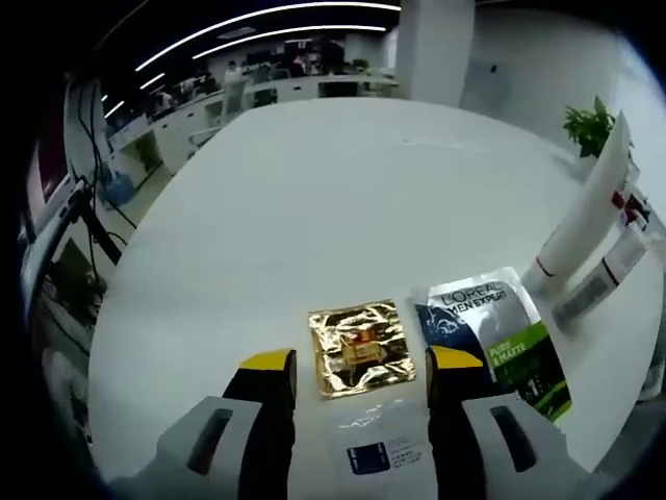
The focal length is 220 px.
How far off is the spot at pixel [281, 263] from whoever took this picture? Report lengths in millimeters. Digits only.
186
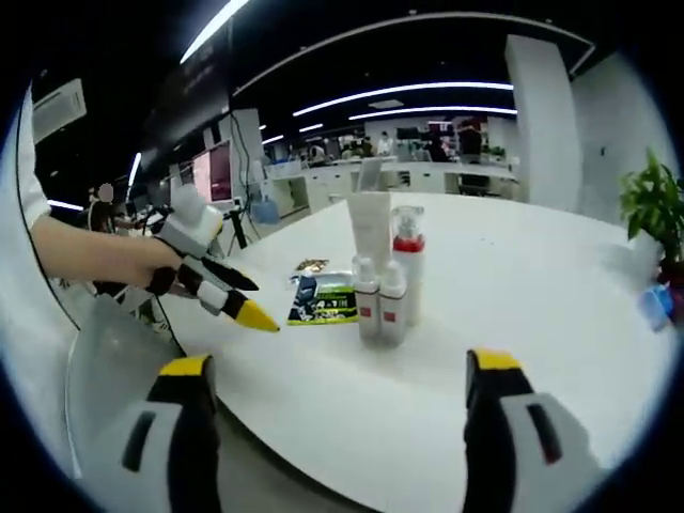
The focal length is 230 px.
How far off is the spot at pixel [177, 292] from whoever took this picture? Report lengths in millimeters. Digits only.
246
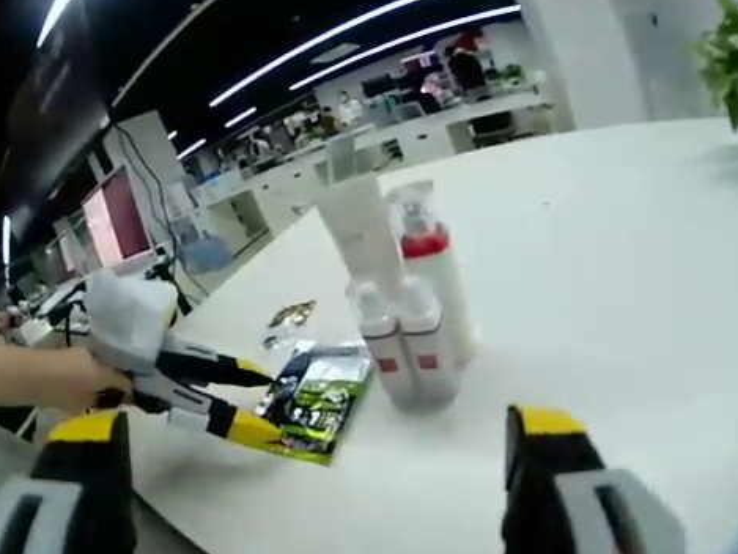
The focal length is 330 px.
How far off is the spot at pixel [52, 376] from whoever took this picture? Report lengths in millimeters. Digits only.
167
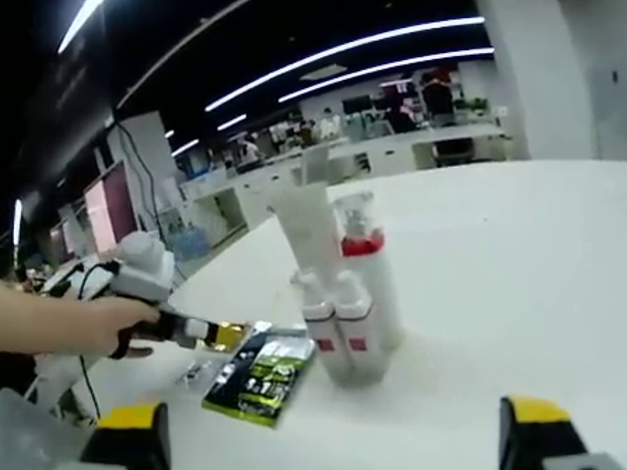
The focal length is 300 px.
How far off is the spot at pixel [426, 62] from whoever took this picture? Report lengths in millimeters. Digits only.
4704
